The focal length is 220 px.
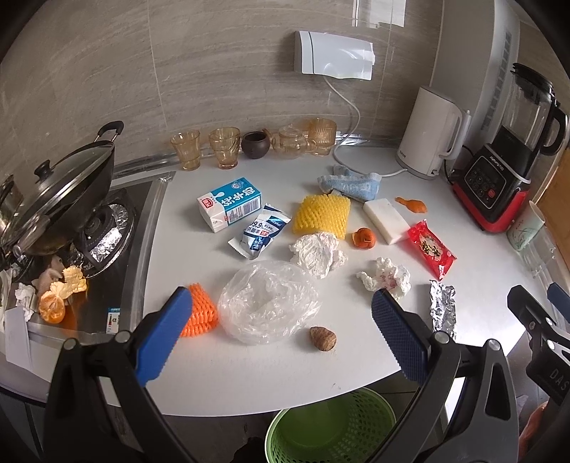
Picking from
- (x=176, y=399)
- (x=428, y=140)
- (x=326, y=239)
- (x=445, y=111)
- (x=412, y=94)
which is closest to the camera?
(x=176, y=399)

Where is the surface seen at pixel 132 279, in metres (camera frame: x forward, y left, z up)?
(0.308, 0.255, -0.081)

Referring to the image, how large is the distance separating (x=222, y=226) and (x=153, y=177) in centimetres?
28.2

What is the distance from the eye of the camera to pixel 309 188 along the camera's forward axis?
0.474m

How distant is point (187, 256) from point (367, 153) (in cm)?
56.2

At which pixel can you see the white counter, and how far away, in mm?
[249, 373], 238 mm

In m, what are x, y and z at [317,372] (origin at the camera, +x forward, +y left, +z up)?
(0.239, -0.048, -0.183)

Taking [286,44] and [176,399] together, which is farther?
[286,44]

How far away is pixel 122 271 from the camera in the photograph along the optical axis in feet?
1.037

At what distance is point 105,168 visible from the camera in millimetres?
279

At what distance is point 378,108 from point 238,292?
0.632 m

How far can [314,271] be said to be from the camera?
31.0 cm

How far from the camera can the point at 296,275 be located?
0.974 ft

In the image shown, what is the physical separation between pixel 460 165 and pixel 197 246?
754 millimetres

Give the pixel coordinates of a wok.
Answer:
[60,192]

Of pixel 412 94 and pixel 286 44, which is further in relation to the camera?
pixel 412 94

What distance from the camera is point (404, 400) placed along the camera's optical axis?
294 millimetres

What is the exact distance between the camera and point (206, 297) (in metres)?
0.283

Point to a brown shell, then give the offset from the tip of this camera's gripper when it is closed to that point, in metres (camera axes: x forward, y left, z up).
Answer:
(322, 338), offset (0.116, -0.052, -0.098)

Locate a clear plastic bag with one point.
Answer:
(267, 303)

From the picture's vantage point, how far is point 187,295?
101mm
